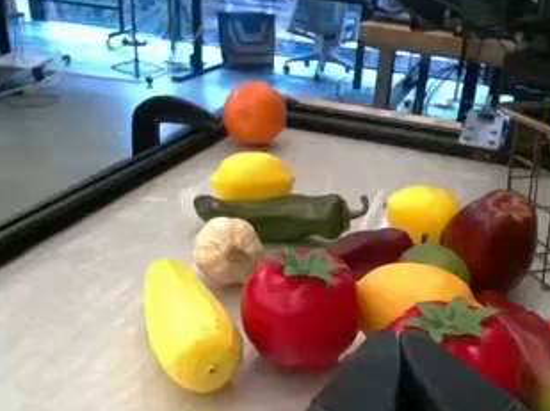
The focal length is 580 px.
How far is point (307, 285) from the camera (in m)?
0.302
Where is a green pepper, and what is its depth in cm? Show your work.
Pixel: (289, 217)
Endpoints: (281, 196), (281, 241)
Size in the image = 241 - 196 = 45 px
True size ~ 3.8 cm
Distance = focal length * true size / size in the image = 580 * 3.8 / 45 = 49.0 cm
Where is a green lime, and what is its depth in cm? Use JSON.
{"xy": [428, 253], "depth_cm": 38.8}
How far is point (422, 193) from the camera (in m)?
0.473
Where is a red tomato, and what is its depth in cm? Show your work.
Pixel: (299, 296)
Endpoints: (299, 251), (299, 369)
Size in the image = 369 - 251 = 118 px
True size ~ 6.3 cm
Distance = focal length * true size / size in the image = 580 * 6.3 / 118 = 31.0 cm
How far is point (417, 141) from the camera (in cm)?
73.3
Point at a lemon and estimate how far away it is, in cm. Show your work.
Pixel: (253, 175)
Endpoints: (212, 176), (291, 176)
Size in the image = 291 - 212 = 79 px
True size ~ 6.8 cm
Distance = focal length * true size / size in the image = 580 * 6.8 / 79 = 49.9 cm
